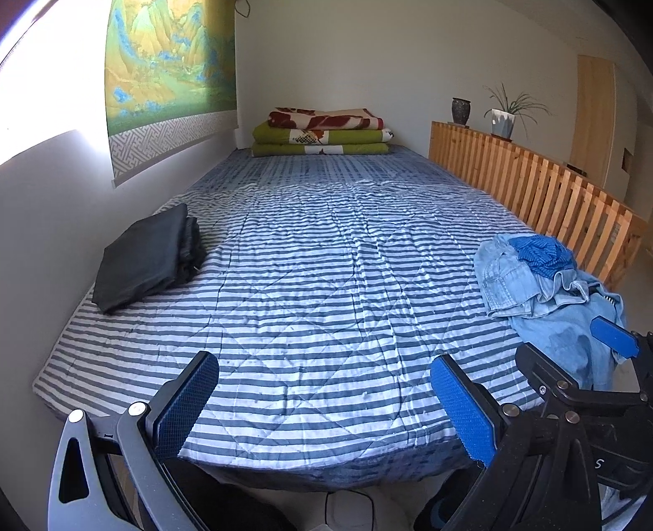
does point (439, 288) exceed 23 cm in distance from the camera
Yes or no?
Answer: yes
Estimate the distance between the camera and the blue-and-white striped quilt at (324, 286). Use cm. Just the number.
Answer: 47.7
